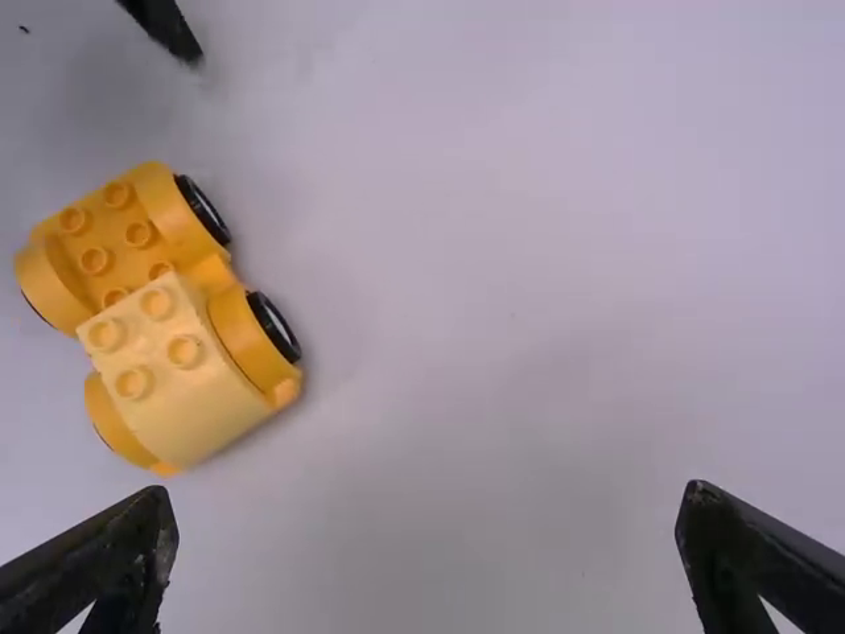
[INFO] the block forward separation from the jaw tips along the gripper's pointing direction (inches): 2
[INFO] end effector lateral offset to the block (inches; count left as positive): 3
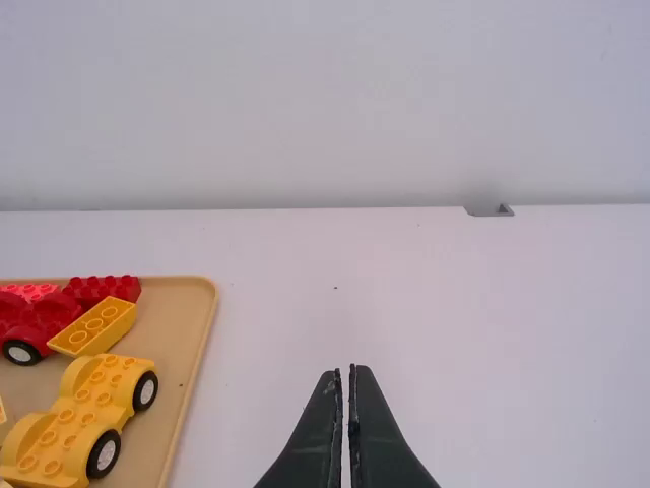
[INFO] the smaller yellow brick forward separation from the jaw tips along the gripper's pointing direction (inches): 8
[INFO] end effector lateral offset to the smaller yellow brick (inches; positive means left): 8
